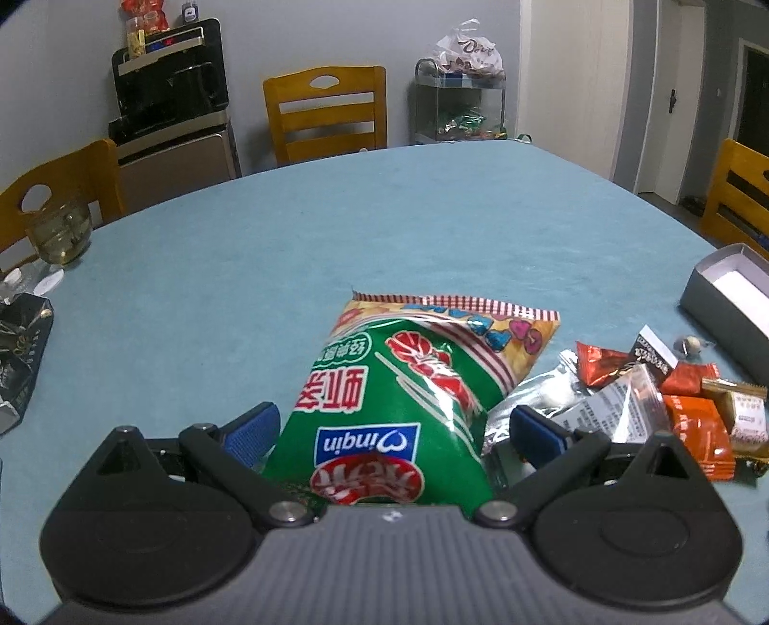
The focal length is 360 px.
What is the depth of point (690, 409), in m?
0.14
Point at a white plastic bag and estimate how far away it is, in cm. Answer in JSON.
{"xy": [460, 51], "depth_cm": 100.6}
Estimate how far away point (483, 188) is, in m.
0.41
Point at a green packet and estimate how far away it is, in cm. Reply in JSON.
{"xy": [388, 417], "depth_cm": 11.0}
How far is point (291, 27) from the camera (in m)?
0.94
